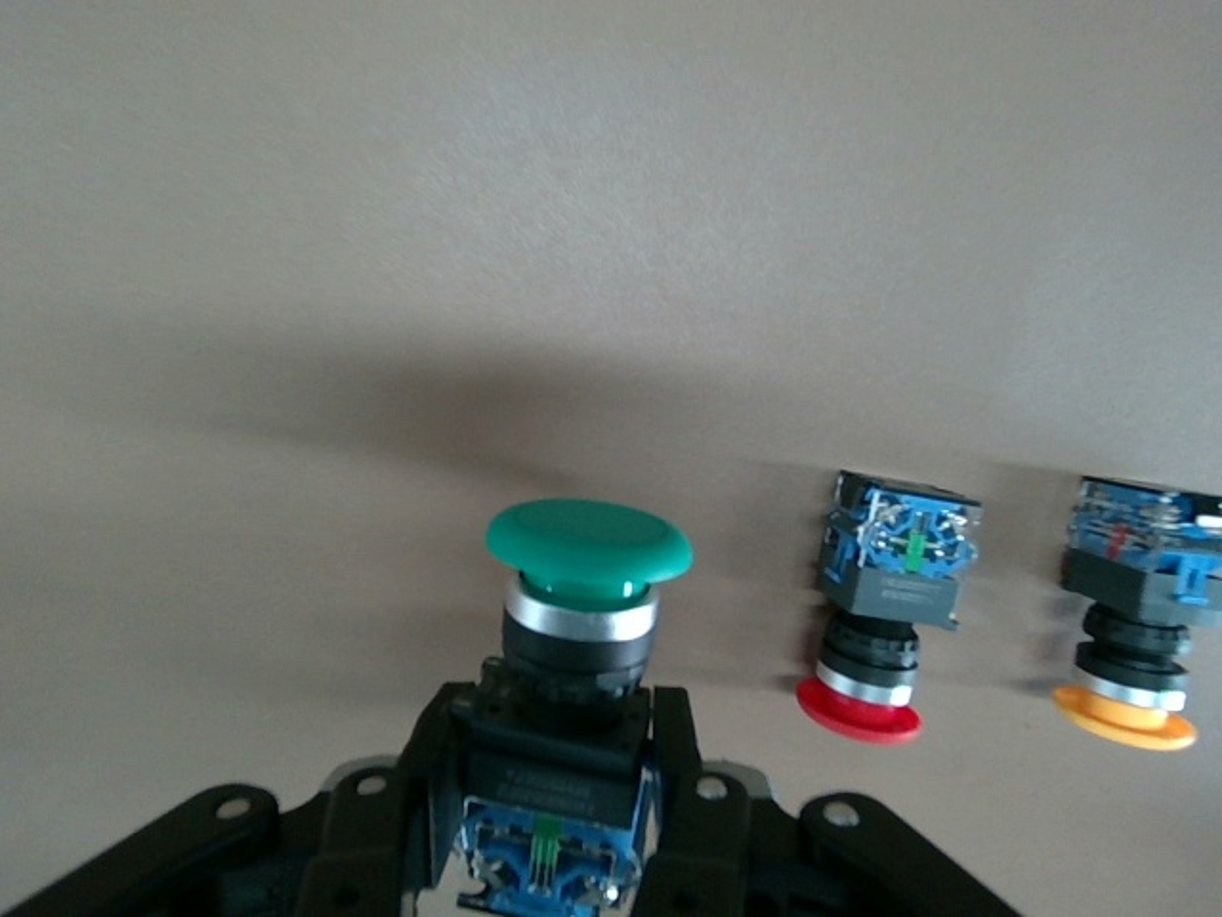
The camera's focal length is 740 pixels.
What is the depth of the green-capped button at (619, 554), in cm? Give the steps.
Physical span ≈ 3.8 cm
Edges: (495, 554), (692, 554)
Apparent span = 692 - 495 = 197 px
Depth = focal length · physical span / apparent span = 740 · 3.8 / 197 = 14.3 cm
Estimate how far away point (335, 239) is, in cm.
20.9
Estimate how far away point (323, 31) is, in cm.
19.7
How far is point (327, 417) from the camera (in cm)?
21.9
